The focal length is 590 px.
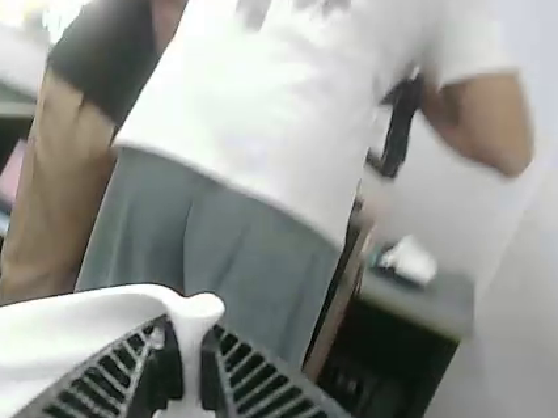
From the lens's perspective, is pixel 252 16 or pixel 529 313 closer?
pixel 252 16

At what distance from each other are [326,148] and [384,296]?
784 mm

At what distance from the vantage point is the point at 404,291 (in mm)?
1540

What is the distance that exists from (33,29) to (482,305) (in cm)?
200.1

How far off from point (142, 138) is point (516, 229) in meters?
1.40

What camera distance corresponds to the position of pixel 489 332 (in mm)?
1843

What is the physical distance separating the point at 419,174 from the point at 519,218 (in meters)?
0.31

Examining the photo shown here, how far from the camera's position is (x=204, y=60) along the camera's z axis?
752 millimetres

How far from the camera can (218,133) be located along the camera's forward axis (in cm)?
73.5

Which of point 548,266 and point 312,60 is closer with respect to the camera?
point 312,60

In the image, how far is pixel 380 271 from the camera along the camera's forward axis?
5.346 ft

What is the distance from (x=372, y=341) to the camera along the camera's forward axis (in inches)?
61.84

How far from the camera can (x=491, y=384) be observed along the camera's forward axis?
5.925 ft

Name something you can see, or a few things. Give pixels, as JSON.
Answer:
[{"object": "white shirt", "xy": [55, 375]}]

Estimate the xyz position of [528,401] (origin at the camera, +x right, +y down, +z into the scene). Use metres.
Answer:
(0.686, 0.534, 1.720)

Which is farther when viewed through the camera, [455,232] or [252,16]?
[455,232]

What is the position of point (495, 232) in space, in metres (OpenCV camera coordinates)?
(0.645, 0.072, 1.865)

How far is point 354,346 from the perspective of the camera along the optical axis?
158.2 cm
